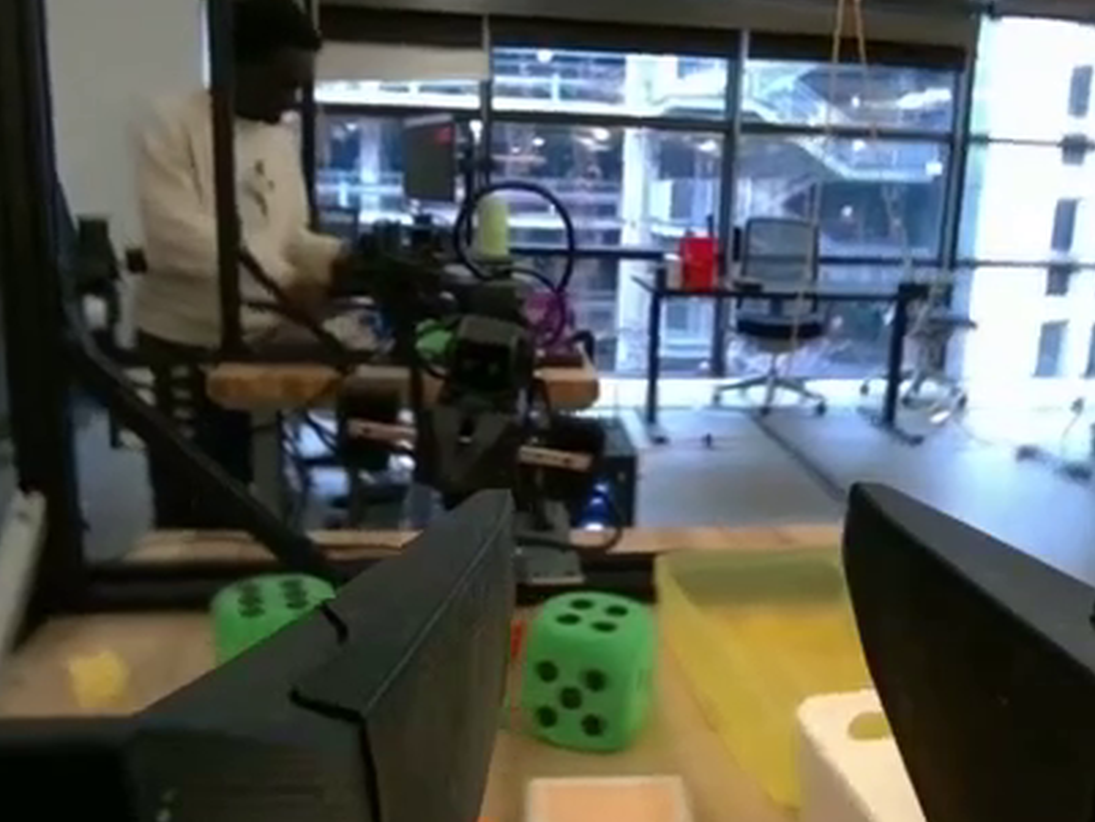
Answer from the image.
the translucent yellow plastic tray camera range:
76.8 cm
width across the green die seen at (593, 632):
8.2 cm
